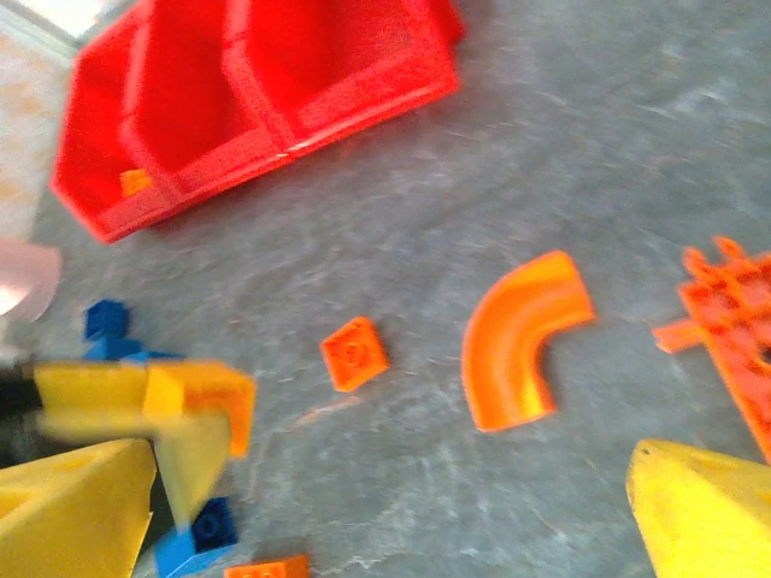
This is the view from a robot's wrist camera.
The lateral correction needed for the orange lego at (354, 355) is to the left.
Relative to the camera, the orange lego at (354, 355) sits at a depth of 0.271 m.
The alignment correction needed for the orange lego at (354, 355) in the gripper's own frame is 0.021 m left and 0.083 m down.
